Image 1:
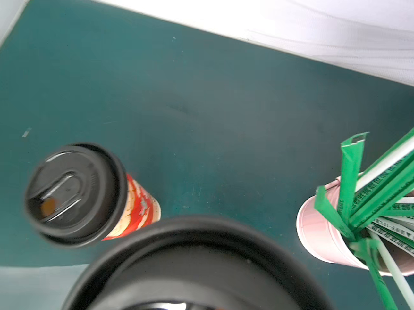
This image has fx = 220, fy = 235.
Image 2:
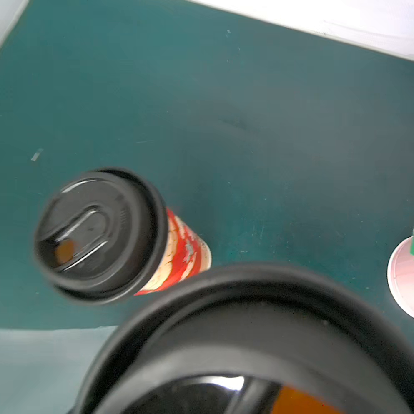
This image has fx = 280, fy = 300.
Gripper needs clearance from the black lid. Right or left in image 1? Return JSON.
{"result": "right"}
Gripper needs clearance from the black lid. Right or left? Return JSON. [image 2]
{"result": "right"}
